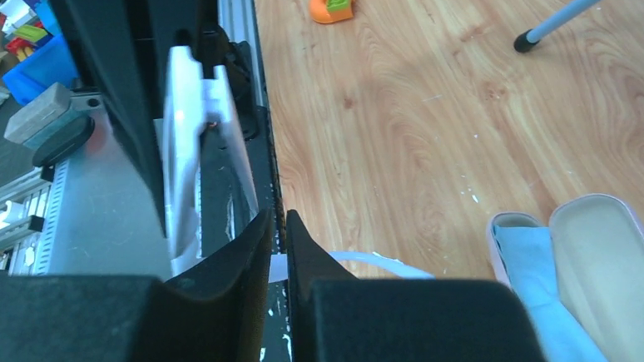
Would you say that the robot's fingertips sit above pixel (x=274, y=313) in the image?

yes

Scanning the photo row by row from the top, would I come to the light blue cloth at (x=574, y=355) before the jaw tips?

no

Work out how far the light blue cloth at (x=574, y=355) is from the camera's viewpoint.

around 26.6 cm

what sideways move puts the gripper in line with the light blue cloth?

21.7 cm right

